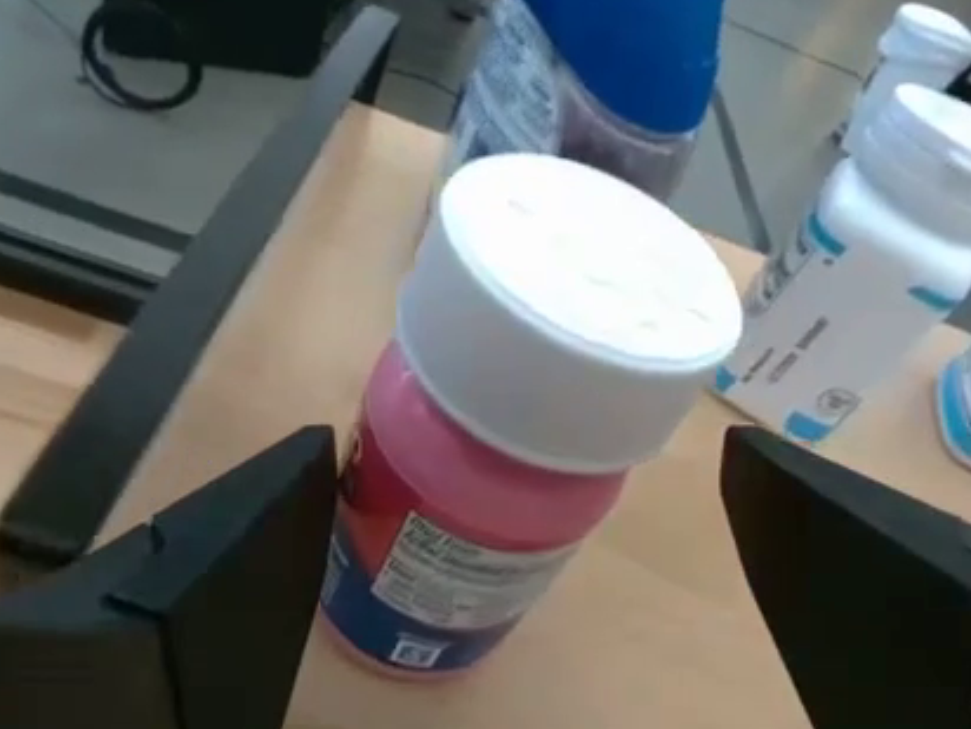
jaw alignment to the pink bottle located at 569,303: 1 millimetre to the right and 29 millimetres up
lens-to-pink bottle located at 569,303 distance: 82 millimetres
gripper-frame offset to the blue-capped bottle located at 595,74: 15 millimetres to the right, 48 millimetres up and 64 millimetres forward
